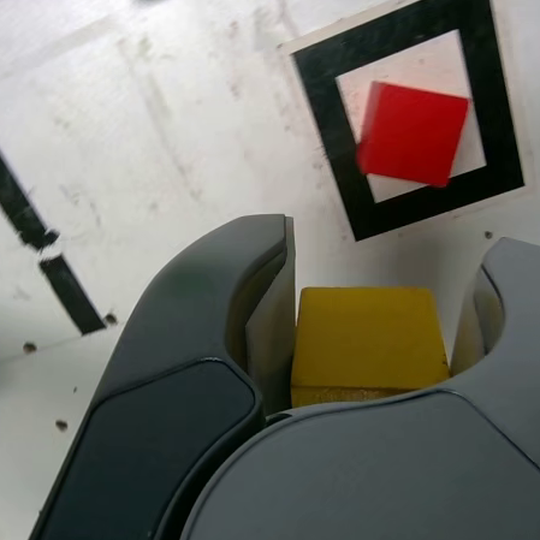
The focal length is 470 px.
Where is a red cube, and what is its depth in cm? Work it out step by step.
Pixel: (411, 125)
Edges: (403, 178), (420, 91)
Span in the image = sqrt((420 - 403)^2 + (178 - 91)^2) = 89 px
Actual span ≈ 3.9 cm
Depth = focal length * actual span / span in the image = 470 * 3.9 / 89 = 20.6 cm
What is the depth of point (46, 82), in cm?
24.9
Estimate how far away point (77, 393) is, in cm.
33.5
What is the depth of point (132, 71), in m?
0.244
